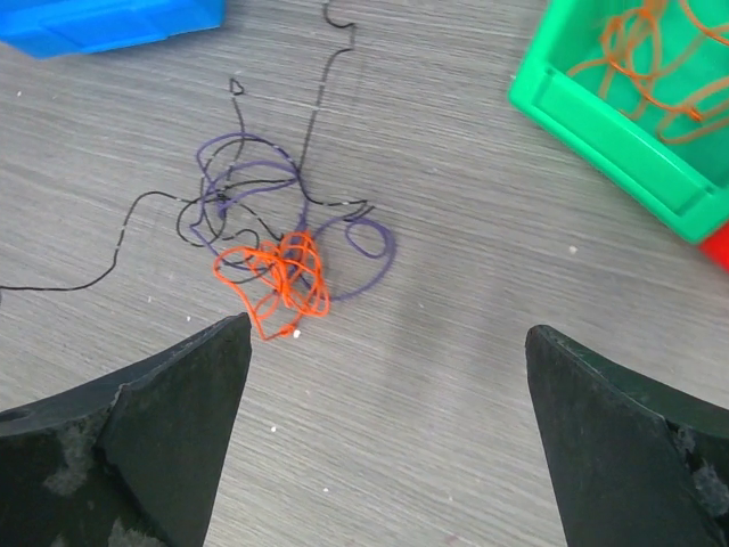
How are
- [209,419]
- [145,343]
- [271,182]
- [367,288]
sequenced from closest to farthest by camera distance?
[209,419]
[367,288]
[271,182]
[145,343]

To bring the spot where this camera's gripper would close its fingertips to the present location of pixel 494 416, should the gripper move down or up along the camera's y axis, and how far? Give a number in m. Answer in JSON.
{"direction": "down", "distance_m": 0.064}

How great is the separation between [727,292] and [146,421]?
0.274 metres

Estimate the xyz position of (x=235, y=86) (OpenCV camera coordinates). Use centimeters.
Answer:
(-8.8, -12.9, 34.4)

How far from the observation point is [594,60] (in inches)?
10.04

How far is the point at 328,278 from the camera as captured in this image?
12.28 inches

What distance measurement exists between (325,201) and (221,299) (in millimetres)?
96

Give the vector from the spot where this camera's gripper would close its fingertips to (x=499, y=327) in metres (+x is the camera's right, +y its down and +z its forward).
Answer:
(0.071, 0.014, 0.128)

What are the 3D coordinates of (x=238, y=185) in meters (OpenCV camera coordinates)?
(-0.084, -0.059, 0.337)

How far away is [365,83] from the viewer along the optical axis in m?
0.314

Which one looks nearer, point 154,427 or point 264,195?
point 154,427

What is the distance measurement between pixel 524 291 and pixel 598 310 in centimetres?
4.1

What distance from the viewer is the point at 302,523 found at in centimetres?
30.5

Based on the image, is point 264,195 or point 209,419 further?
point 264,195

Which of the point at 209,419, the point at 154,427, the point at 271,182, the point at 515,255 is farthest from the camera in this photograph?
the point at 271,182

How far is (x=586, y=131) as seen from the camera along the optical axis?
0.780 ft

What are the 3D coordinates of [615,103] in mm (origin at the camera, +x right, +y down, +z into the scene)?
(138, -94, 262)

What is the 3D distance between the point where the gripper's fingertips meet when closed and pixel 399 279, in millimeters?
150

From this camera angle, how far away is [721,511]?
59mm

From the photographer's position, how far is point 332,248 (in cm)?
31.3

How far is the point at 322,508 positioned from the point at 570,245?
21.5 centimetres

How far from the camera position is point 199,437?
0.377ft

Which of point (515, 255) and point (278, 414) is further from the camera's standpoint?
point (278, 414)

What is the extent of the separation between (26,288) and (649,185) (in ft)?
1.399

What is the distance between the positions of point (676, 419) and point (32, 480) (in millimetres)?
90

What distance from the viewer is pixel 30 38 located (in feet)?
1.112

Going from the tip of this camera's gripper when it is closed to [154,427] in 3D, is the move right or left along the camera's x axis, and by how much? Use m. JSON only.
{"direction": "left", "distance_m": 0.045}
